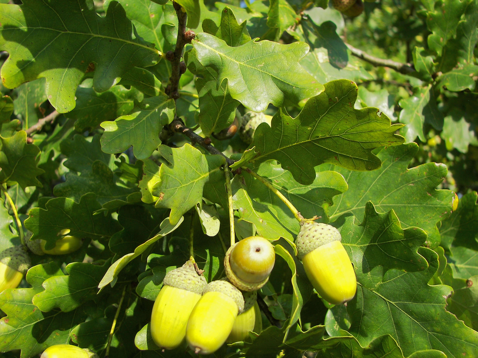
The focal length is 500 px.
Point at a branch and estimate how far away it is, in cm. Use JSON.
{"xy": [382, 61], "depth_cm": 35.0}
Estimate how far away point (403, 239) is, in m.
0.187
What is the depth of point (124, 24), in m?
0.200
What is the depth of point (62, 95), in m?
0.192
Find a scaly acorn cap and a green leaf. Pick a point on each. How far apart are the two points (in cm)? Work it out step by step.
Scaly acorn cap: pixel (237, 279), depth ≈ 17.1 cm
Green leaf: pixel (325, 134), depth ≈ 18.6 cm
Difference in the image plane ≈ 6.1 cm
Depth difference = 18.6 - 17.1 = 1.5 cm
Distance = √(difference in the image plane² + depth difference²) = √(6.1² + 1.5²) = 6.3 cm
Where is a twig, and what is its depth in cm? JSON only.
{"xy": [178, 50], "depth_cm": 19.7}
